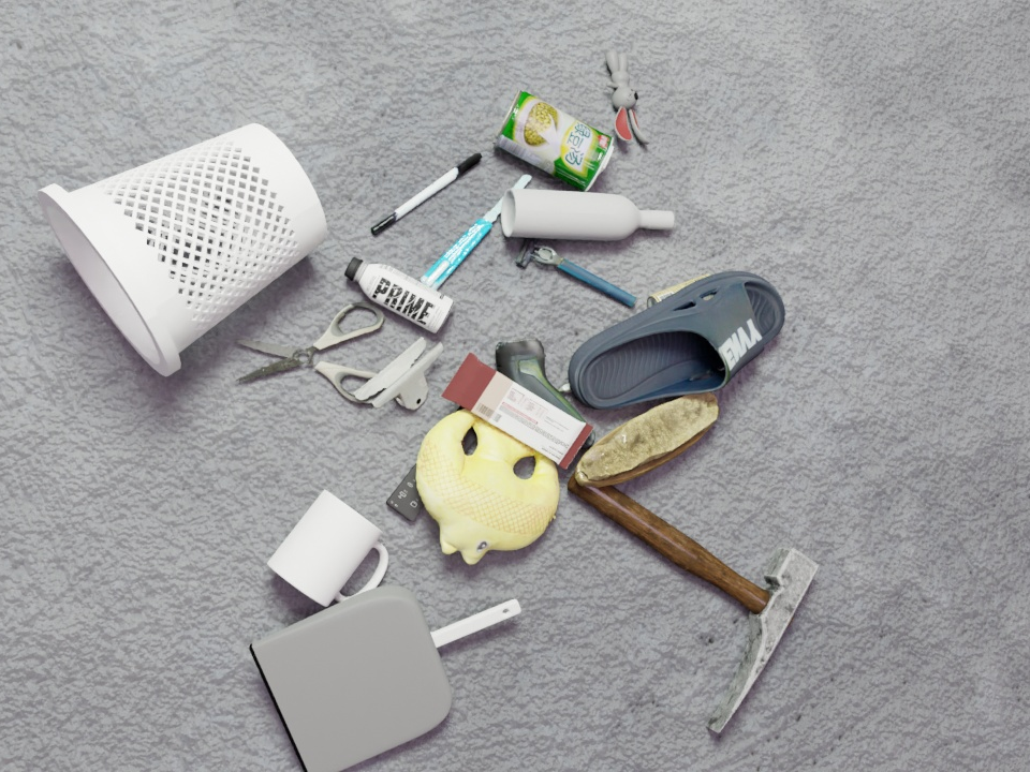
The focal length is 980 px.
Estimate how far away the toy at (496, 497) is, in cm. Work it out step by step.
Opposite edges: (468, 411), (468, 564)
Physical size across the view: about 16.1 cm
Size in the image = 564 - 411 = 153 px
Distance = focal length * physical size / size in the image = 980 * 16.1 / 153 = 103.1 cm
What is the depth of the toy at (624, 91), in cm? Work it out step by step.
Opposite edges: (613, 50), (633, 141)
Physical size across the view: about 10.7 cm
Size in the image = sqrt((633 - 613)^2 + (141 - 50)^2) = 93 px
Distance = focal length * physical size / size in the image = 980 * 10.7 / 93 = 112.8 cm
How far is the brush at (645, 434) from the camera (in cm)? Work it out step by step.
Opposite edges: (573, 481), (717, 402)
Physical size across the view: about 18.0 cm
Size in the image = sqrt((717 - 573)^2 + (481 - 402)^2) = 164 px
Distance = focal length * physical size / size in the image = 980 * 18.0 / 164 = 107.6 cm
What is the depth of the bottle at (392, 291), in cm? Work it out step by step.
Opposite edges: (346, 266), (447, 318)
Physical size across the view: about 12.1 cm
Size in the image = sqrt((447 - 346)^2 + (318 - 266)^2) = 114 px
Distance = focal length * physical size / size in the image = 980 * 12.1 / 114 = 104.0 cm
